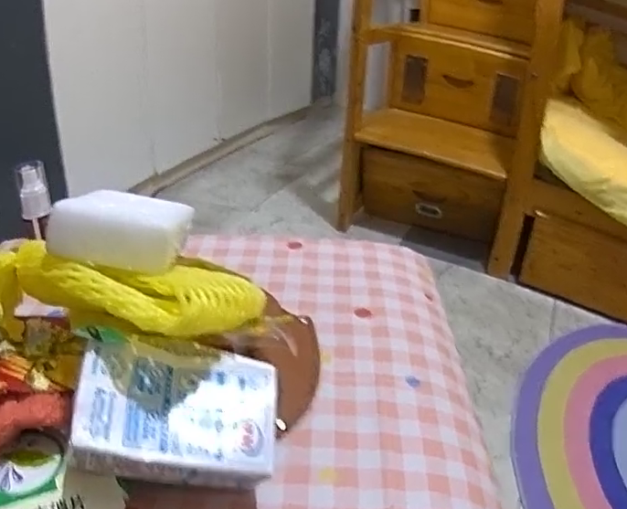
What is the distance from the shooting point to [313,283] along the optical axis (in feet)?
1.657

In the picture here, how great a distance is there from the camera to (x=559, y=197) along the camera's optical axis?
1279 millimetres

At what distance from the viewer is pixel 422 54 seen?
162.3cm

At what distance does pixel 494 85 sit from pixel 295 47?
1.086m

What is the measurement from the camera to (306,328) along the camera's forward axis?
42.8 cm

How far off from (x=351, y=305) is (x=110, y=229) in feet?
0.804

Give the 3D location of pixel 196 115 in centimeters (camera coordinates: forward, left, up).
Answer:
(187.5, 38.3, 49.0)

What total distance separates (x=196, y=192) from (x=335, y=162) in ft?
1.871

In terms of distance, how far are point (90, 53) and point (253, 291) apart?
131.0 centimetres

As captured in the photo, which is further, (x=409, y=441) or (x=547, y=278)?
(x=547, y=278)

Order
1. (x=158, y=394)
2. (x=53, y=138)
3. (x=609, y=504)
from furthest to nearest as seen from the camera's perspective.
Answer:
(x=53, y=138), (x=609, y=504), (x=158, y=394)

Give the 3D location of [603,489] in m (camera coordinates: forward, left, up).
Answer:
(0.828, -0.518, -0.369)

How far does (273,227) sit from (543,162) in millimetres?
745

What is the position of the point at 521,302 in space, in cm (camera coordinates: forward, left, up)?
(133.3, -51.3, -9.5)

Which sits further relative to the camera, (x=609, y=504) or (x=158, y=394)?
(x=609, y=504)

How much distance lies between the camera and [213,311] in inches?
11.20

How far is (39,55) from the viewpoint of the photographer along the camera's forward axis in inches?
47.11

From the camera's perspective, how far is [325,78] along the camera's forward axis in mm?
2762

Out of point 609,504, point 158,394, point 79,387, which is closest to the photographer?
point 79,387

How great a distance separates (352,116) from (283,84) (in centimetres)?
103.5

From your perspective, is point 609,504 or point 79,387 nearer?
point 79,387

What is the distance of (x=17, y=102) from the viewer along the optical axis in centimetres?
117.9

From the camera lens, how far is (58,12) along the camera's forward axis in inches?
47.98
